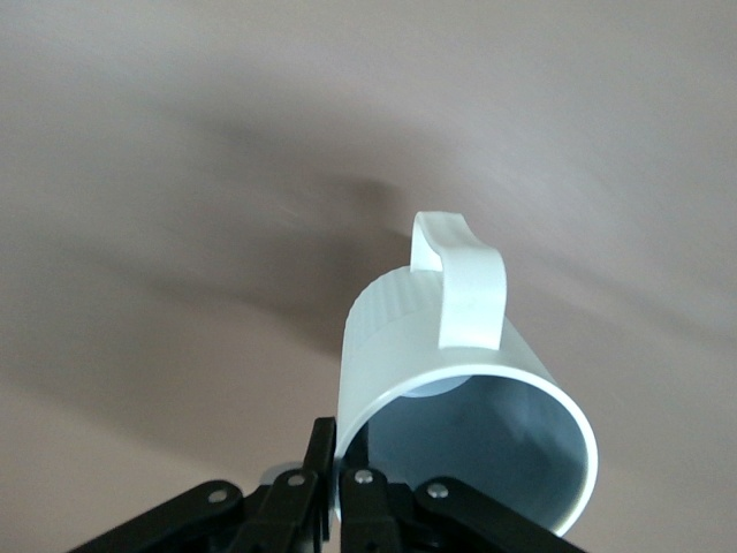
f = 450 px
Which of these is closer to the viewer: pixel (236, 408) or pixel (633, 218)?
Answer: pixel (633, 218)
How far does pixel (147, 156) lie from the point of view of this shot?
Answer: 27.1cm
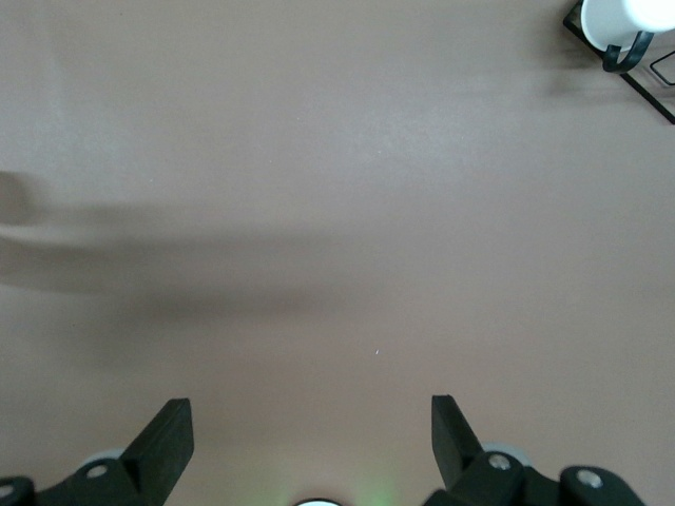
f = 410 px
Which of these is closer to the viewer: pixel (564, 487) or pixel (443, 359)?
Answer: pixel (564, 487)
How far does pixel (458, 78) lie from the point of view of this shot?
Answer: 58.0cm
